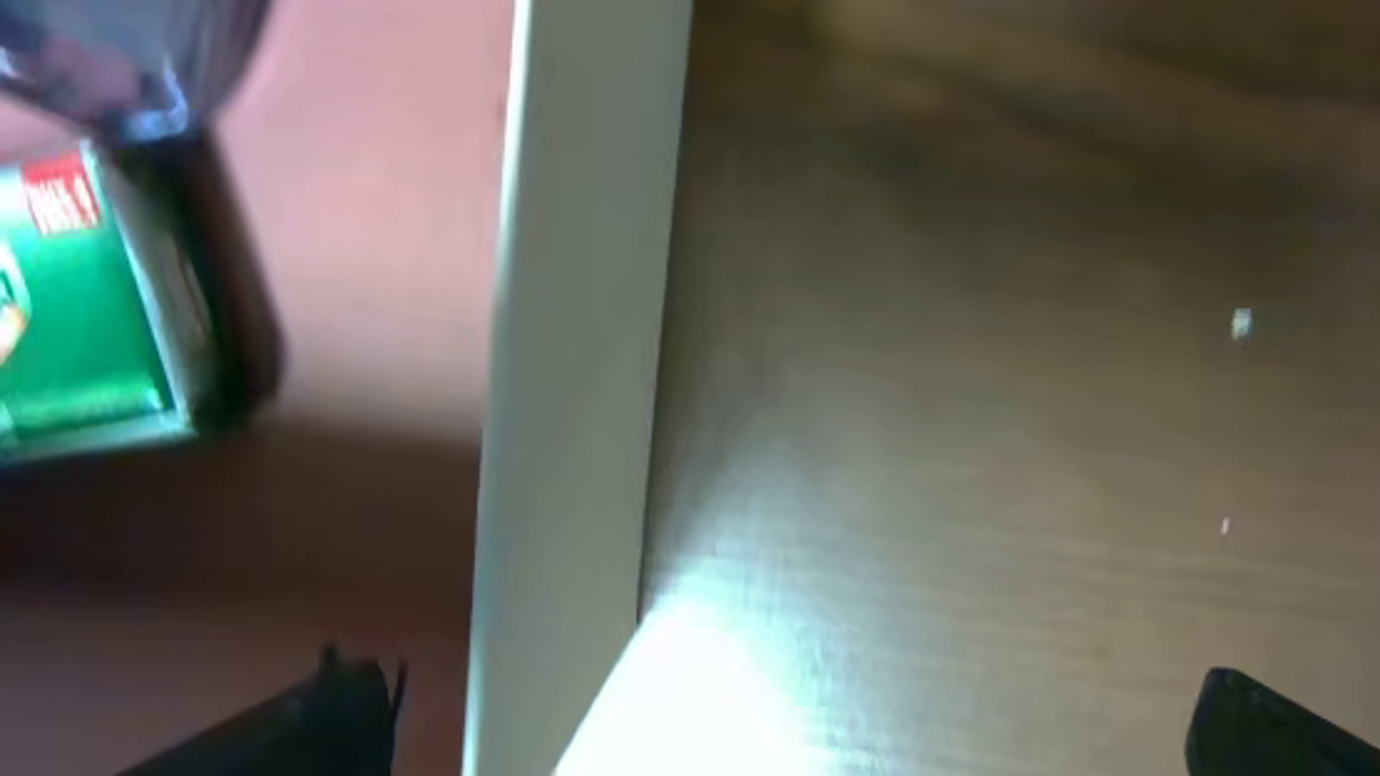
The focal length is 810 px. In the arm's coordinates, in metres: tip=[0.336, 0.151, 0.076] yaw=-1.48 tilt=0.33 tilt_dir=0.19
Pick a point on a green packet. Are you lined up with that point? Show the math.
Green packet: at (108, 337)
Going straight down, the gripper lands at: (803, 550)
Error right in the image ≈ -0.132 m
Error up in the image ≈ 0.046 m
Image right, in the arm's axes = (cos(yaw), sin(yaw)) = (cos(-1.48), sin(-1.48)) = (0.091, -0.996)
Image up, in the arm's axes = (-sin(yaw), cos(yaw)) = (0.996, 0.091)
Move = error right × image right + error up × image up = -0.132 × (0.091, -0.996) + 0.046 × (0.996, 0.091) = (0.034, 0.136) m
Goal = tip + move = (0.336, 0.151) + (0.034, 0.136) = (0.370, 0.287) m
Length of the move = √(0.034² + 0.136²) = 0.140 m
Lined up (within 0.02 m)? 0.140 ≥ 0.02, so no
